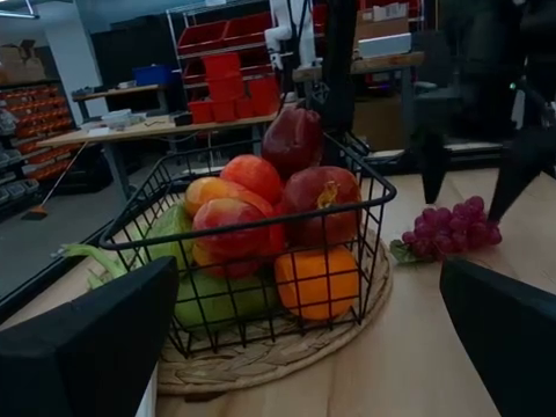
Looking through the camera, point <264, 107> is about 7.9 feet away.
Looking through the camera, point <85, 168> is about 16.1 feet away.
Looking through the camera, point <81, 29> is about 17.1 feet away.
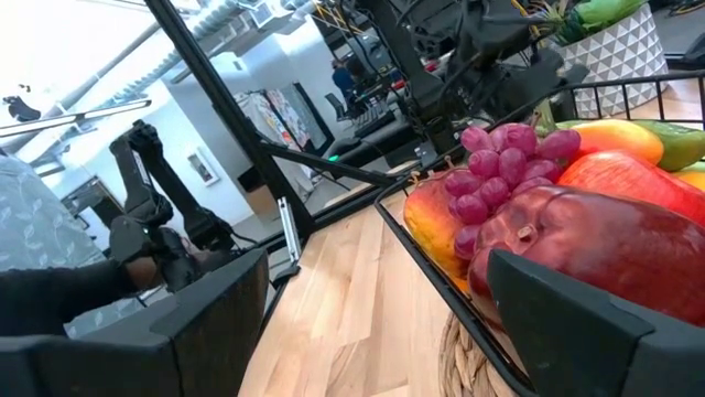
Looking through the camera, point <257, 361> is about 1.6 feet away.
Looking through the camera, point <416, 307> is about 1.3 feet away.
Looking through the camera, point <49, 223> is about 6.5 feet away.
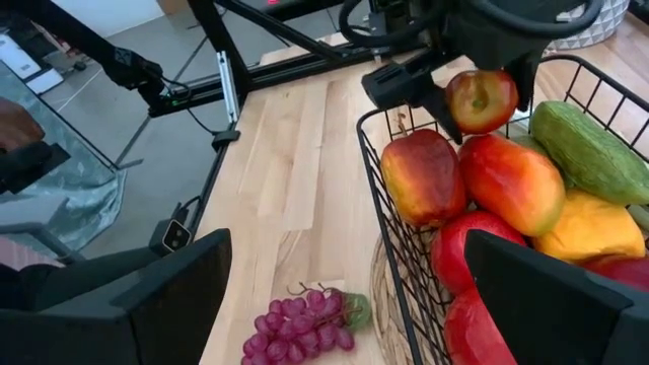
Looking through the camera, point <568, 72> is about 1.6 feet away.
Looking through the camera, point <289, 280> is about 1.3 feet away.
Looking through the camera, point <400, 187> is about 0.9 feet away.
